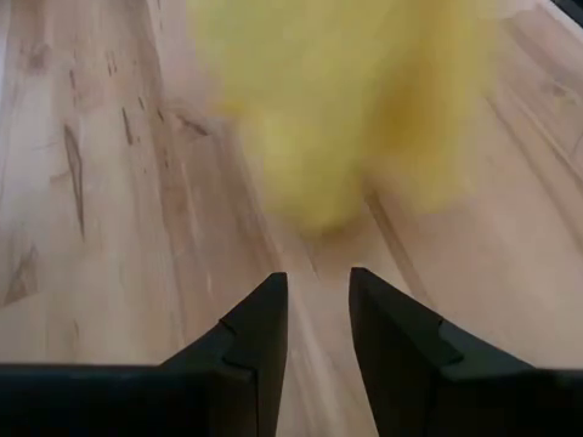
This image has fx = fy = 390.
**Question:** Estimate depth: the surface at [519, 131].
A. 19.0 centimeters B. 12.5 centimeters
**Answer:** A. 19.0 centimeters

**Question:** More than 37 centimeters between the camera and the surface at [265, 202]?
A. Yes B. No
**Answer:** B. No

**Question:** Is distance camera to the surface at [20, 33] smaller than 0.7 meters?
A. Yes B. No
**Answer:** A. Yes

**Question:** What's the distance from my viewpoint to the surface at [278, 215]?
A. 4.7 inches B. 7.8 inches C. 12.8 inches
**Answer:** B. 7.8 inches

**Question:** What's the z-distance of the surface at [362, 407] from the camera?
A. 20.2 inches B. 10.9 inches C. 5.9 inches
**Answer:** C. 5.9 inches

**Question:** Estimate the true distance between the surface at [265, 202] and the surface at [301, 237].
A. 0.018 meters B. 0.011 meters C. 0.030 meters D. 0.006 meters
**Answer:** C. 0.030 meters

